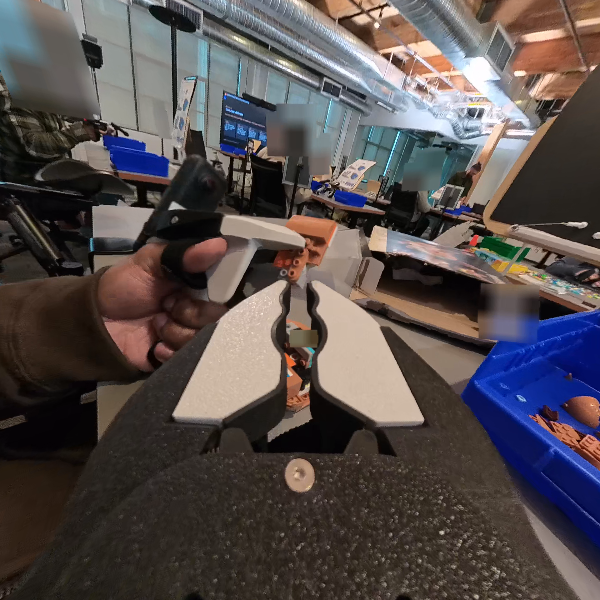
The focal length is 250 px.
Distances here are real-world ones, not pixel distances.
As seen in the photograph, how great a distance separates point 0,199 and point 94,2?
6925 mm

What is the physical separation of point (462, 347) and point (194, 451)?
1.357 ft

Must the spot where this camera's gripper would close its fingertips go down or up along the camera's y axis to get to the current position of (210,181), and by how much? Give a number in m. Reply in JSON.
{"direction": "up", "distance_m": 0.107}

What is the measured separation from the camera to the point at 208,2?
12.445ft

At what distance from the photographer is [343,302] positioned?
110 mm

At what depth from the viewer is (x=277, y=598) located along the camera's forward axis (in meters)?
0.04

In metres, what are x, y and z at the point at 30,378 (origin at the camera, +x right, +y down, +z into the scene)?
(-0.191, 0.056, 0.179)

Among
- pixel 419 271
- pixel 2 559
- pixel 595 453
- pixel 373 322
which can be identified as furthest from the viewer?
pixel 419 271

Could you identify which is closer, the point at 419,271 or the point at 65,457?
the point at 65,457

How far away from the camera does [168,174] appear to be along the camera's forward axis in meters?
1.68

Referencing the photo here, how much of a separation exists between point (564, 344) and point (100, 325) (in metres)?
0.50

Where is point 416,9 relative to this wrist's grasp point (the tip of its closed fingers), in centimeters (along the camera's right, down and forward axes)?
(120.4, -298.7, 245.2)

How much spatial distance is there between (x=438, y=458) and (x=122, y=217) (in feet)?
2.17

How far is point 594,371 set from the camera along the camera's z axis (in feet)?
1.14

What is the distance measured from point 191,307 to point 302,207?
240.0 cm

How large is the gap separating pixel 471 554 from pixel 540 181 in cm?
66.9

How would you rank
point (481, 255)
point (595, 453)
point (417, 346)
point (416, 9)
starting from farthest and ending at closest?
1. point (416, 9)
2. point (481, 255)
3. point (417, 346)
4. point (595, 453)

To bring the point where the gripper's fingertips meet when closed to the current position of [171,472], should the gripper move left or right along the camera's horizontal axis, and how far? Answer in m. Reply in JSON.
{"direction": "left", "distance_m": 0.025}

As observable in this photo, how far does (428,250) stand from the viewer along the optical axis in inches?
21.11

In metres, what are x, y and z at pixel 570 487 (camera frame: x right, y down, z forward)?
(0.184, 0.128, 0.171)

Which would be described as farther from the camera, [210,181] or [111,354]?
[210,181]

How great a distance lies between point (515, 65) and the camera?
4.14 meters

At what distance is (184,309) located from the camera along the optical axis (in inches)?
7.21

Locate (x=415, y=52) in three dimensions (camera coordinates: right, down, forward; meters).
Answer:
(1.951, -4.190, 4.254)

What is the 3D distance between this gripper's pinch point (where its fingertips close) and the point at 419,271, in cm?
53.1

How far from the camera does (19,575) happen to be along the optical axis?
0.386 feet

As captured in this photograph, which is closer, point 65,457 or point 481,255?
point 65,457
